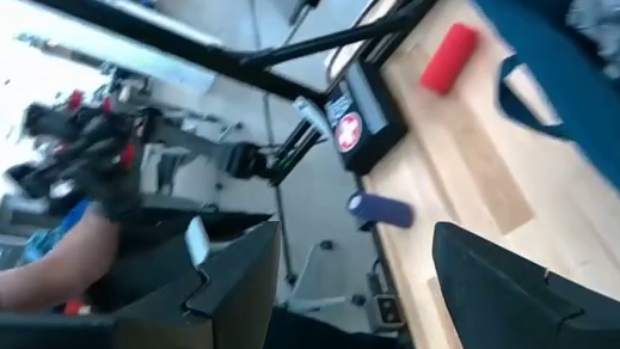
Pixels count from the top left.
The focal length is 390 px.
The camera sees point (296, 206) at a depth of 251.3 centimetres.
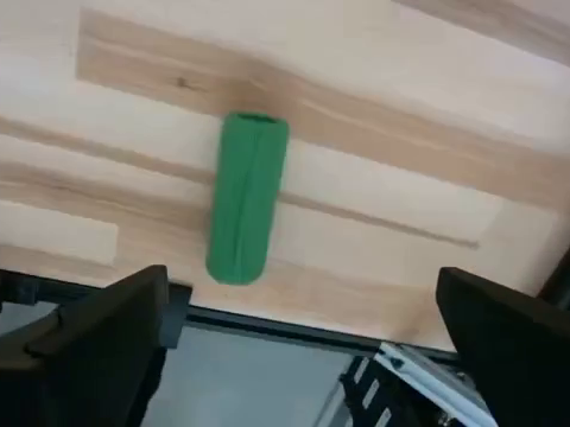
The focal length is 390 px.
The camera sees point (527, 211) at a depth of 28.5 centimetres.
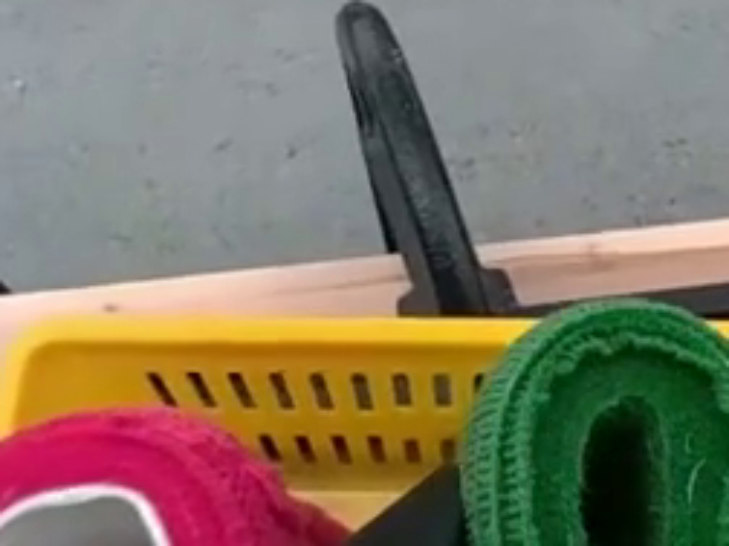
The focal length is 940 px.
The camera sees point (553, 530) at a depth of 8.4 centimetres.
